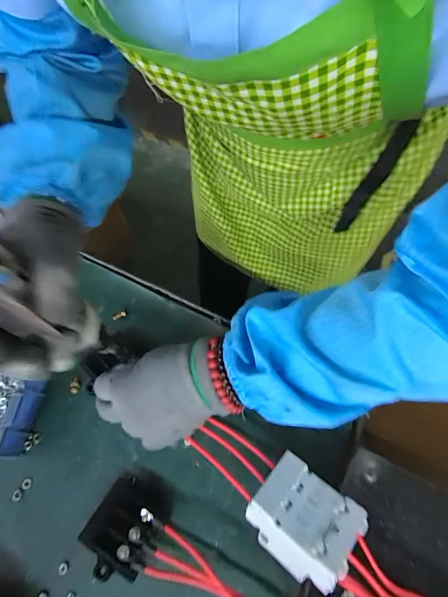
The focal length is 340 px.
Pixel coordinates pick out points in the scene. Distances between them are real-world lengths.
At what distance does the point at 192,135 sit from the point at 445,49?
0.42 metres

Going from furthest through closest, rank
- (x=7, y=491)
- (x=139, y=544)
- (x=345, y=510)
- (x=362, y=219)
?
(x=362, y=219)
(x=7, y=491)
(x=139, y=544)
(x=345, y=510)

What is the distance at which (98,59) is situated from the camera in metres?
0.31

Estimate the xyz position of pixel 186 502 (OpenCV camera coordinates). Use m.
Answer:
(-0.037, 0.198, 0.328)

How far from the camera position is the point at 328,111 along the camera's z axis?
0.664 feet

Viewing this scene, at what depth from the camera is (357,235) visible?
516mm

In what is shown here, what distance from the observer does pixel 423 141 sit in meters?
0.38

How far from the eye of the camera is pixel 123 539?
1.001 feet

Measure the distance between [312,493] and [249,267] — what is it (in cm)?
42.1

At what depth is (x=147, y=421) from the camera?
0.28m

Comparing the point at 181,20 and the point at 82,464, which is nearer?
the point at 181,20

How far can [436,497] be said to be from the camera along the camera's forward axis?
33.9cm

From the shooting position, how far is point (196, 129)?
20.56 inches

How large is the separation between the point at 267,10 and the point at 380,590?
39.4cm

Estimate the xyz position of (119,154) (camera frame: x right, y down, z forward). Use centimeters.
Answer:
(-9.7, -13.3, 31.2)

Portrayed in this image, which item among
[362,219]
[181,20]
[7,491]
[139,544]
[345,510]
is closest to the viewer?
[181,20]

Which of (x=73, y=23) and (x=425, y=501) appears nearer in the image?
(x=73, y=23)

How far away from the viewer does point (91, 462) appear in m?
0.35

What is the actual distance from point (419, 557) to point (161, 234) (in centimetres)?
129.5

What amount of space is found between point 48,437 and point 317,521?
0.28m

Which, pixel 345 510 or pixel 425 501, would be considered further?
pixel 425 501

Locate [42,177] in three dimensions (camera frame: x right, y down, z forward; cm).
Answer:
(-14.1, -9.4, 26.2)

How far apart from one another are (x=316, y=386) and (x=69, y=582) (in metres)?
0.28
